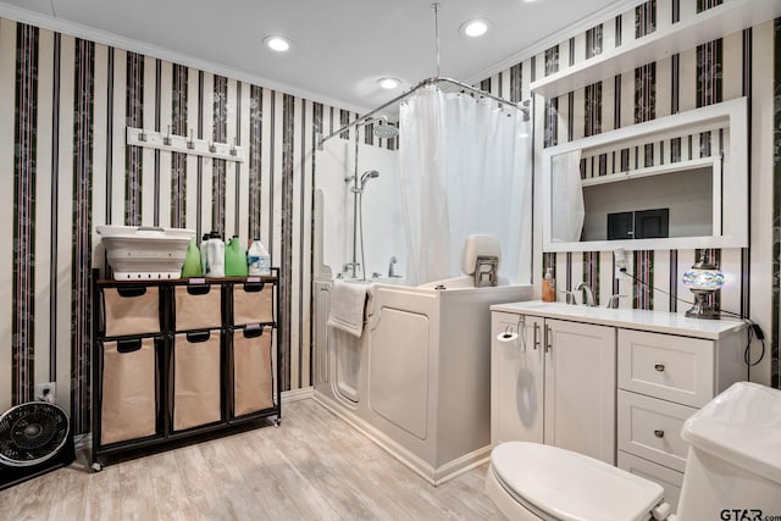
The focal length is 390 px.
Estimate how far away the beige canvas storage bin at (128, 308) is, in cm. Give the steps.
Endpoints: (102, 312), (160, 312)
Actual size: about 31.0 cm
Apparent size = 160 - 102 = 58 px
Distance = focal length * actual size / apparent size = 390 * 31.0 / 58 = 208.4 cm
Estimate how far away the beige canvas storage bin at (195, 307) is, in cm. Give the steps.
Endpoints: (174, 306), (221, 306)
Actual size: about 28.2 cm
Apparent size = 221 - 174 = 47 px
Distance = focal length * actual size / apparent size = 390 * 28.2 / 47 = 234.0 cm
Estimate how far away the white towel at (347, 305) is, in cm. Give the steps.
Endpoints: (361, 282), (351, 335)
Actual size: about 35.8 cm
Apparent size = sqrt((361 - 351)^2 + (335 - 282)^2) = 54 px
Distance = focal length * actual size / apparent size = 390 * 35.8 / 54 = 258.6 cm
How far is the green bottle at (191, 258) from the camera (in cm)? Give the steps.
Endpoints: (193, 236), (196, 277)
Actual size: about 25.6 cm
Apparent size = sqrt((196 - 193)^2 + (277 - 236)^2) = 41 px
Distance = focal length * actual size / apparent size = 390 * 25.6 / 41 = 243.5 cm
